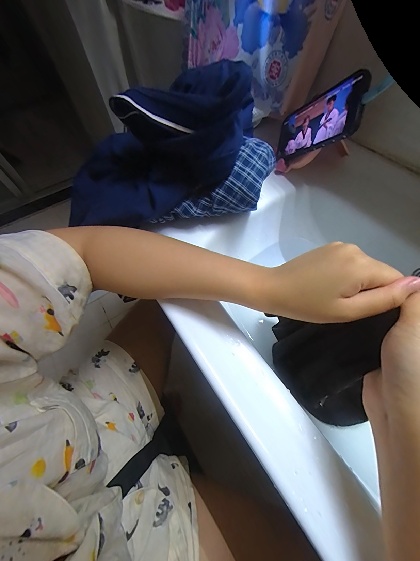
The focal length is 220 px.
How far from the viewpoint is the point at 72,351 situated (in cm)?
109.7

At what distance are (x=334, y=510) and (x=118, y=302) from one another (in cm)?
120.1

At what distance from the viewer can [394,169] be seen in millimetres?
366

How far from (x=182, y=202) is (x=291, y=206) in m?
0.211

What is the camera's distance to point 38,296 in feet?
0.672

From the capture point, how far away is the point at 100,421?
1.299ft

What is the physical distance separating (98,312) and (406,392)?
1.261 m

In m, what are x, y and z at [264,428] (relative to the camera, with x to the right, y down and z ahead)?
(0.053, 0.143, 0.211)

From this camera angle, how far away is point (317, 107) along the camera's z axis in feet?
1.060

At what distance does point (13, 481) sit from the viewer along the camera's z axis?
0.163 m

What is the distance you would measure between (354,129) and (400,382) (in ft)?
0.987

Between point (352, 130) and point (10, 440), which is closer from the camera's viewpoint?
point (10, 440)

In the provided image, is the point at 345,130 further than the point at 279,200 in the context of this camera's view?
No

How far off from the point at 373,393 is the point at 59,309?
0.285 meters

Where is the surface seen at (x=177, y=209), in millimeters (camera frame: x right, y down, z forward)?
(-47, -102, 315)

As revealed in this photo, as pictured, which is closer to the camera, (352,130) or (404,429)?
(404,429)

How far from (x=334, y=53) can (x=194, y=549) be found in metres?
0.838

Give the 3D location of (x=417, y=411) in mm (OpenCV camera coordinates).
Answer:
(127, 80, 133)

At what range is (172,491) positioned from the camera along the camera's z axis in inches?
15.70

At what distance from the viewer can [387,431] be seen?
0.492ft

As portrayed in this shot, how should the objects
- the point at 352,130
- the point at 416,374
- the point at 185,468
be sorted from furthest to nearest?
the point at 185,468
the point at 352,130
the point at 416,374

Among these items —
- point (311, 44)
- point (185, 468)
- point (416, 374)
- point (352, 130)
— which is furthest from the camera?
point (185, 468)

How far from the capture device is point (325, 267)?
0.183 meters
